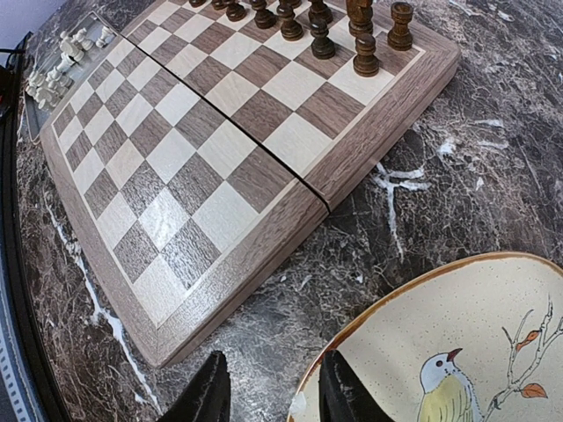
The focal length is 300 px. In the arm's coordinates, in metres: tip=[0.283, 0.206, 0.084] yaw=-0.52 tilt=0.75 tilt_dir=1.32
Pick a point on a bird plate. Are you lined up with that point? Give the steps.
Bird plate: at (462, 345)
Spot straight below the gripper: (307, 335)
Gap right in the picture ≈ 0.087 m
Gap up in the picture ≈ -0.009 m
Picture right, in the arm's axes = (cos(yaw), sin(yaw)) = (cos(-0.52), sin(-0.52)) = (0.868, -0.497)
Picture up, in the arm's axes = (-sin(yaw), cos(yaw)) = (0.497, 0.868)
Move = gap right × picture right + gap up × picture up = 0.087 × (0.868, -0.497) + (-0.009) × (0.497, 0.868) = (0.071, -0.051) m
New position = tip + move = (0.283, 0.206) + (0.071, -0.051) = (0.354, 0.155) m
Length of the move = √(0.071² + (-0.051)²) = 0.087 m
Lined up (within 0.02 m)? 0.087 ≥ 0.02, so no
